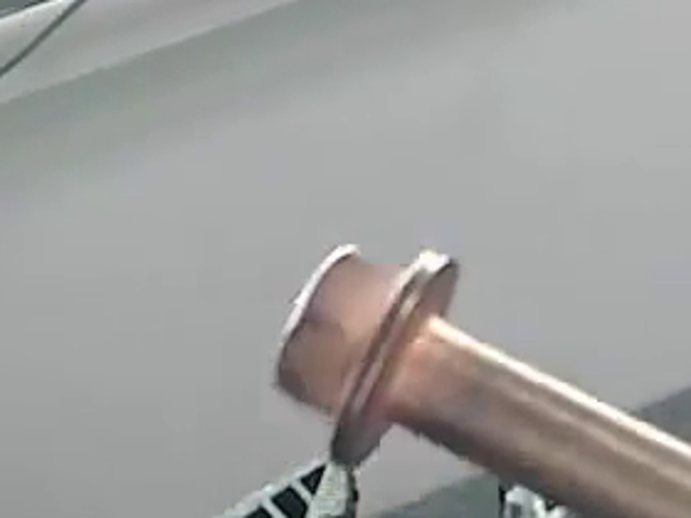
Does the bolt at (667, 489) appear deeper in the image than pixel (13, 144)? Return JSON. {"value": false}
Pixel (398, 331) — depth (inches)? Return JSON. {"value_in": 3.7}
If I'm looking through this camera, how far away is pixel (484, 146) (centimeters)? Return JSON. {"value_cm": 49.4}
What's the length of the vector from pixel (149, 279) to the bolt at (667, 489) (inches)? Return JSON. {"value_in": 16.2}
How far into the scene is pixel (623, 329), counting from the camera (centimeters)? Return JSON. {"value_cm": 52.9}
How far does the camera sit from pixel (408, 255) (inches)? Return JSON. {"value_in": 19.8}
